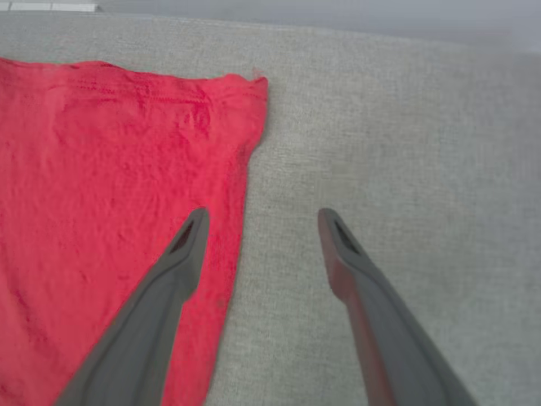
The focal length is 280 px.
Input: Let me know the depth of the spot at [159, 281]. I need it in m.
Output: 0.075 m.
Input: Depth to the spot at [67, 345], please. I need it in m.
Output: 0.182 m.
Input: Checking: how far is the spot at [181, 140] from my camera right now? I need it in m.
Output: 0.199 m.
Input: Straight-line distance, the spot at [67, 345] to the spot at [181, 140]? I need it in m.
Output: 0.165 m.
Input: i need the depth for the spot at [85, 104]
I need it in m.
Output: 0.204 m.
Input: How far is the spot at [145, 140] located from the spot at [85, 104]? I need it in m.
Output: 0.060 m.
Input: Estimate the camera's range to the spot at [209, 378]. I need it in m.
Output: 0.180 m.
